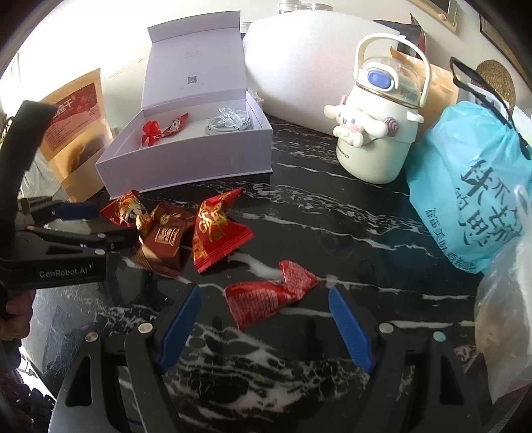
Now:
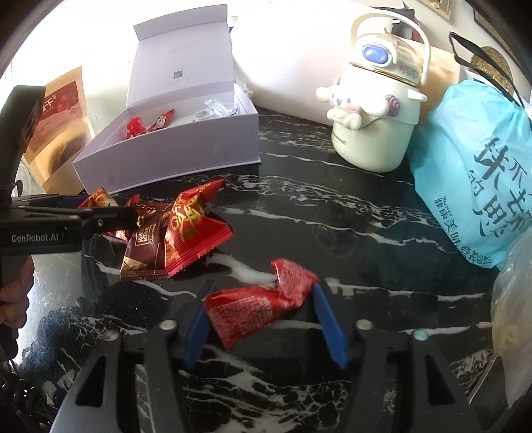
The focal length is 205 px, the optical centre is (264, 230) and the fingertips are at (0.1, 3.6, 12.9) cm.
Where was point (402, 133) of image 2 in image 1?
[399, 150]
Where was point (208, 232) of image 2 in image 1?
[232, 234]
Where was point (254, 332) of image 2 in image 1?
[262, 318]
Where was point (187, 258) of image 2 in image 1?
[214, 256]
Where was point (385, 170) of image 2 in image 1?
[383, 182]
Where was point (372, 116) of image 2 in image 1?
[373, 136]
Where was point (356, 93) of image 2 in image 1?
[360, 114]
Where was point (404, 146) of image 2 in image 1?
[401, 161]
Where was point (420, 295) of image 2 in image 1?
[406, 293]
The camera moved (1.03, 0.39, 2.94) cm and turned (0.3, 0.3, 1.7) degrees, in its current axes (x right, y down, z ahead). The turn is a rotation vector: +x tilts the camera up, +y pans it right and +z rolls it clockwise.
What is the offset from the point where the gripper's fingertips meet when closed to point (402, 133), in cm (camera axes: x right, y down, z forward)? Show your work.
Match in image 1: (399, 150)
Lens distortion: too large to triangulate
Depth ≈ 15.8 cm
Right of the camera ≈ 14.2 cm
Down from the camera ≈ -10.0 cm
Offset = (right, down, depth) - fingertips = (14.2, -10.0, 15.8) - (0.1, 3.6, 12.9) = (14.1, -13.6, 2.9) cm
Would closing now pinch that exact spot? no
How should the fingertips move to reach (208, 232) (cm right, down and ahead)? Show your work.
Match in image 1: (232, 234)
Lens distortion: small
Without the rotation = (232, 234) rotated by (-0.3, -0.3, -1.7) degrees = (231, 236)
Parallax in x = 231 - 208 = 23 px
Pixels from centre = 231 - 264 = -33 px
Depth = (focal length * move right - pixels from centre * move ahead) / parallax = (205 * 1.03 - (-33) * 2.94) / 23 = (211.15 - (-97.02)) / 23 = 308.17 / 23 = 13.4 cm
Right of the camera = (x - centre x) * depth / focal length = (208 - 264) * 13.4 / 205 = -3.7 cm
Down from the camera = (y - centre y) * depth / focal length = (232 - 230) * 13.4 / 205 = 0.1 cm
Offset = (right, down, depth) - fingertips = (-3.7, 0.1, 13.4) - (0.1, 3.6, 12.9) = (-3.8, -3.5, 0.5) cm
Would closing now pinch that exact spot? no
